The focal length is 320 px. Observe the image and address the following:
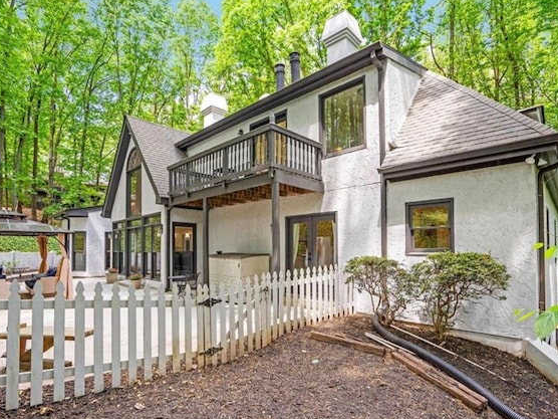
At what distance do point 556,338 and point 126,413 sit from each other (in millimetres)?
8601

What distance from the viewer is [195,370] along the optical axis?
13.7 feet

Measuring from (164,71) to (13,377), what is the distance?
79.4 feet

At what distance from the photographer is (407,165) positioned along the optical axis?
253 inches

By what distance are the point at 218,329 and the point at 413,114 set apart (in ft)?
21.3

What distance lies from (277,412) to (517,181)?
17.1 feet

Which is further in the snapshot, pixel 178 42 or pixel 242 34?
pixel 178 42

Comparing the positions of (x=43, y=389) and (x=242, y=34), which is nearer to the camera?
(x=43, y=389)

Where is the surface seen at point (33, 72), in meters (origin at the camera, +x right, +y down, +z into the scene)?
(-14.19, -7.89, 18.75)

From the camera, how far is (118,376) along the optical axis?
363cm

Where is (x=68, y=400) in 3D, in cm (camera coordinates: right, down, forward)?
(-218, 198, 336)

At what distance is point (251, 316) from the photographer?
16.1 feet

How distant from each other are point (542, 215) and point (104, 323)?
8.37 metres

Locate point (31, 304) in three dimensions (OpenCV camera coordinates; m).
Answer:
(-2.55, 0.98, 3.35)

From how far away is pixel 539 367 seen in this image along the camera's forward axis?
488 centimetres

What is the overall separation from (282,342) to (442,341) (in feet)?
8.70

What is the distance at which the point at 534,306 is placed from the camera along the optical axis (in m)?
5.14

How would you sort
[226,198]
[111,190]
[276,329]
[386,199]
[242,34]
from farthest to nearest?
[242,34], [111,190], [226,198], [386,199], [276,329]

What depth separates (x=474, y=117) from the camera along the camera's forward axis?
21.1 ft

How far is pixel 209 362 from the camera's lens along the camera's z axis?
433cm

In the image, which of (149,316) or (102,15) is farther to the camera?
(102,15)

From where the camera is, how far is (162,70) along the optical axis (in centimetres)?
2343

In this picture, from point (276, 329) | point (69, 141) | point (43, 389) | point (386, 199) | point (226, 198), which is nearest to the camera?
point (43, 389)
